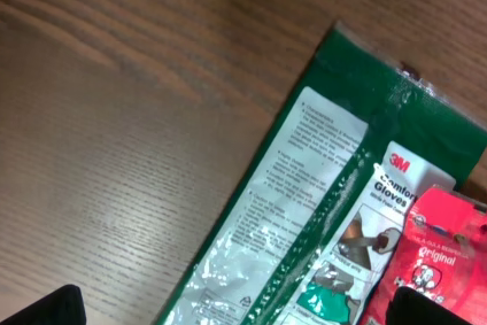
To group a napkin with the red snack bag at [469, 258], which side of the photo, left or right, should it be placed on? Answer: Right.
Suppose another picture is butted against this photo's right edge. Is the packet at [370, 140] nearer that shared border than the opposite edge? Answer: Yes.
